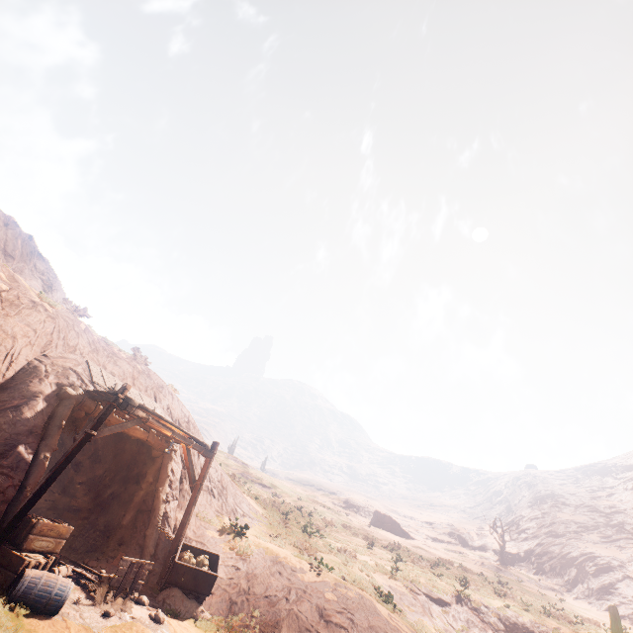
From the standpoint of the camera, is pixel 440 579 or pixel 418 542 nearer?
pixel 440 579

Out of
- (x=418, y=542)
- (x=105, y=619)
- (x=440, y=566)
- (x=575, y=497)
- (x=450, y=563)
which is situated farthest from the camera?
(x=575, y=497)

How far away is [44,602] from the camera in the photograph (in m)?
6.62

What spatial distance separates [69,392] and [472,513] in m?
88.7

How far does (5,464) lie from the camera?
821 centimetres

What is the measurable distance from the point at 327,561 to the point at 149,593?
944 cm

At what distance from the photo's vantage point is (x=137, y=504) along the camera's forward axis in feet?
41.4

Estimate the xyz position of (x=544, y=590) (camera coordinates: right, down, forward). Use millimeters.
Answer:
(27417, 33007, 38062)

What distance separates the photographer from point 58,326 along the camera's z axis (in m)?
12.3

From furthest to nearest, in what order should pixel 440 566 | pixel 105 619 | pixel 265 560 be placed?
pixel 440 566, pixel 265 560, pixel 105 619

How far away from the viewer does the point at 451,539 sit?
2217 inches

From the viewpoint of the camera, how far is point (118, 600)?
26.6 feet

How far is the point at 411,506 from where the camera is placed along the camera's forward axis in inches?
3054

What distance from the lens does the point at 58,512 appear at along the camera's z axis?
13.7 meters

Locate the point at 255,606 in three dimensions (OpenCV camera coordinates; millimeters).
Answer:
(-1979, 9444, 10297)

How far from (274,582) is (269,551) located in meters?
1.72

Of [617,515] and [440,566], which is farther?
[617,515]

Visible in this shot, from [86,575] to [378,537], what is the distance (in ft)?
120

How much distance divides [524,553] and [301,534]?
5118 cm

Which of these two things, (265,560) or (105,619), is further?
(265,560)

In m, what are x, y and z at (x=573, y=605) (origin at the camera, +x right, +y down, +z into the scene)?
(26.79, 30.19, 33.03)

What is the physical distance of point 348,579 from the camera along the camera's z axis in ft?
50.1

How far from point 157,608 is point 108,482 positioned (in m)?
6.29
